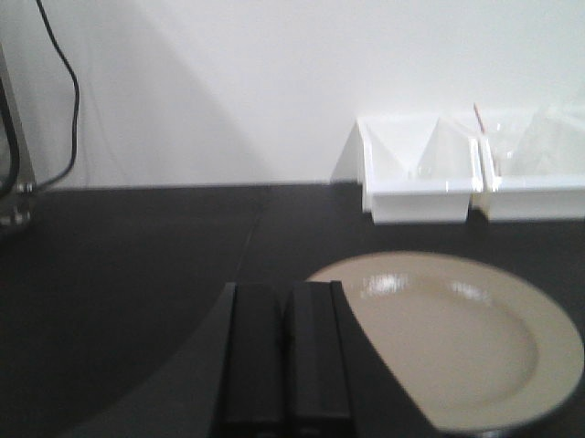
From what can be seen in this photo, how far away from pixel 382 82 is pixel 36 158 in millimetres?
676

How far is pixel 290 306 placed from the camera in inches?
4.00

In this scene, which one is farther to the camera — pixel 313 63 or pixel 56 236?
pixel 313 63

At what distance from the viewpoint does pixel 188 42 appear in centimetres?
80.8

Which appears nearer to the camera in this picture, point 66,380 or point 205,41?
point 66,380

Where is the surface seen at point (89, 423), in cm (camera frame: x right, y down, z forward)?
(-2.6, 3.1, 6.2)

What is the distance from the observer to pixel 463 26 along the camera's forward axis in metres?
0.753

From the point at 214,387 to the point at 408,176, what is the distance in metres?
0.791

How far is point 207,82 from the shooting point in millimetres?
830

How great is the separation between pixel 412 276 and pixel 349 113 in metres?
0.447

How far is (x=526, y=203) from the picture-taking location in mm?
629

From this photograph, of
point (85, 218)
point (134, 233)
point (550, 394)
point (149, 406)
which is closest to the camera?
point (149, 406)

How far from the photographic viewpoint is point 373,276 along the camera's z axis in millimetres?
444

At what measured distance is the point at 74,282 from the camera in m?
0.562

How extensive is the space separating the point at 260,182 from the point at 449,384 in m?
0.605

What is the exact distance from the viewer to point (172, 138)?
874mm

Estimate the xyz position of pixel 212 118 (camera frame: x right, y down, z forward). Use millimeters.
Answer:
(-132, -154, 853)

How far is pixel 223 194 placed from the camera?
0.830 m

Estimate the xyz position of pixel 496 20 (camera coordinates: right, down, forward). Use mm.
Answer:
(350, -294, 746)

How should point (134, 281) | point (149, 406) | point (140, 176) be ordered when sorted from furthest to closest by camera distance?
point (140, 176), point (134, 281), point (149, 406)

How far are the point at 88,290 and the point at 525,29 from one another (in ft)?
2.513

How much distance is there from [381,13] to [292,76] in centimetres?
18.1

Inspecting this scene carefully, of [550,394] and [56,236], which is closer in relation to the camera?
[550,394]
